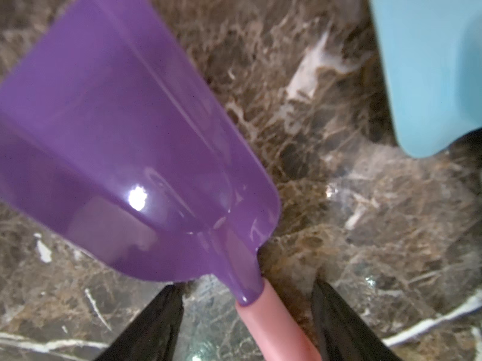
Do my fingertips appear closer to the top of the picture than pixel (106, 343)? Yes.
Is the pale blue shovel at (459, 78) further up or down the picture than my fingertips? The pale blue shovel at (459, 78) is further up in the picture.
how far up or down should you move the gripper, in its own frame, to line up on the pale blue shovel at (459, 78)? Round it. Just 3 inches up.
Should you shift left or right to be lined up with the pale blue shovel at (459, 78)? It's right for the pale blue shovel at (459, 78).
